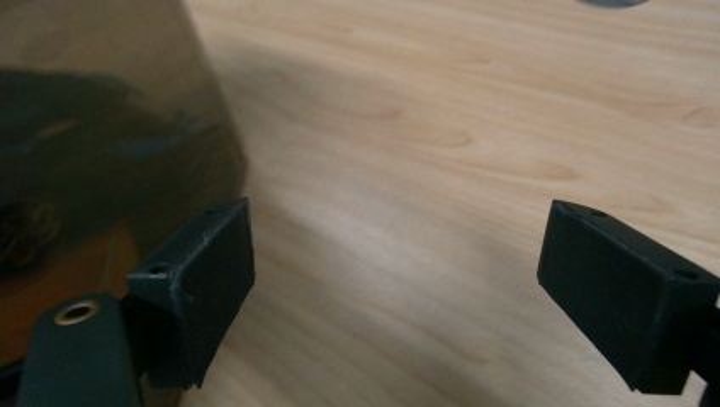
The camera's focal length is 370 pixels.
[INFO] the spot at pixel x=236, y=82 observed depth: 24.2 centimeters
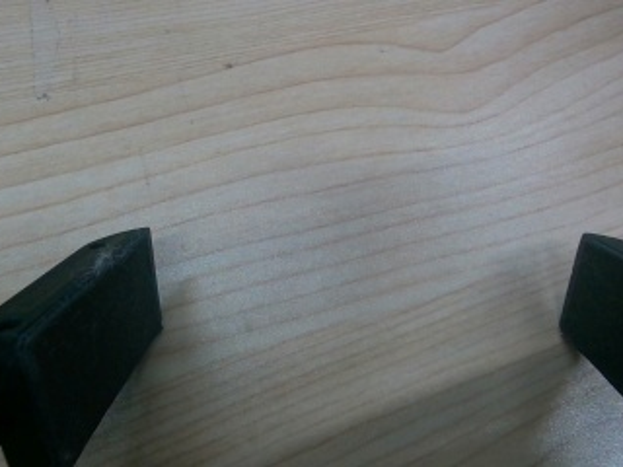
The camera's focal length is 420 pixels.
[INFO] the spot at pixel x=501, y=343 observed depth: 9.5 centimeters
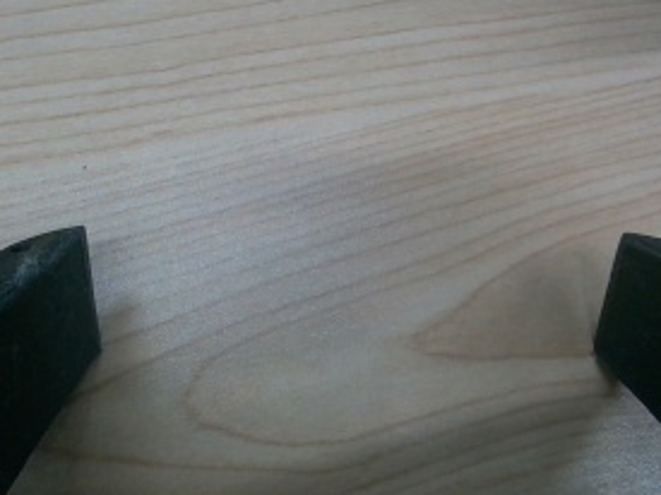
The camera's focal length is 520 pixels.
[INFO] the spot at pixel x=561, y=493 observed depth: 9.1 centimeters
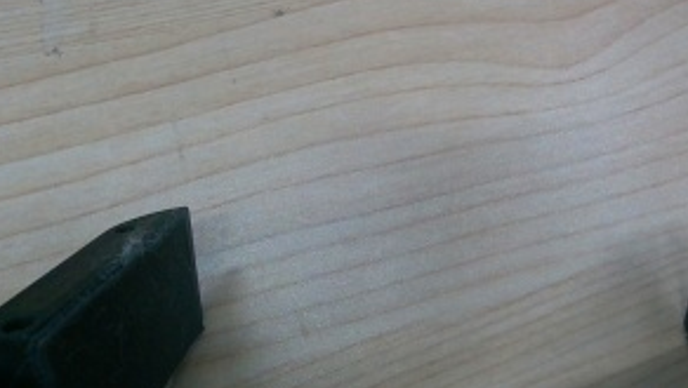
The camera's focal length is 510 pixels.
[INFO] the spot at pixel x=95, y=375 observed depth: 6.6 centimeters
